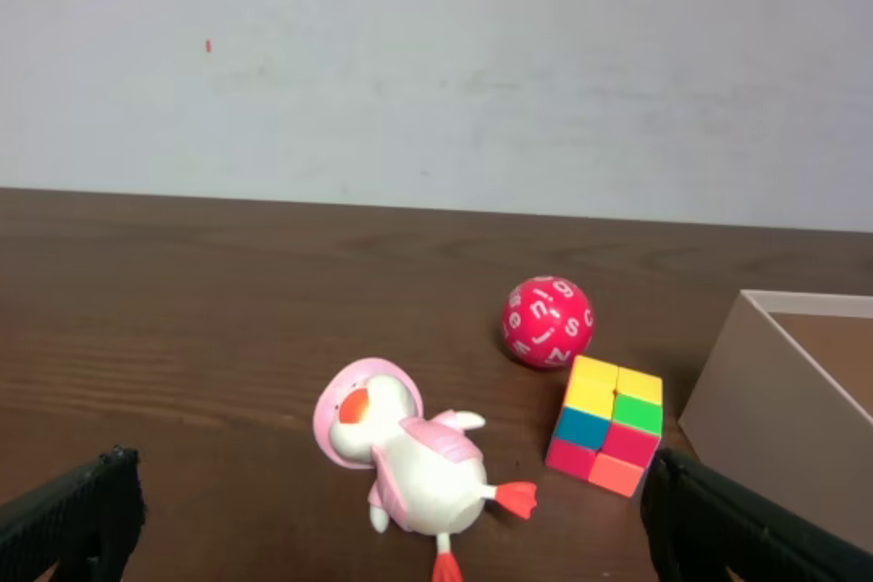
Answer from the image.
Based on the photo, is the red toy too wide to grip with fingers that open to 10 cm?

no

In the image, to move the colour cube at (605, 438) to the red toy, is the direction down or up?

up

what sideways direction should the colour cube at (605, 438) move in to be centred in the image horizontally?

left

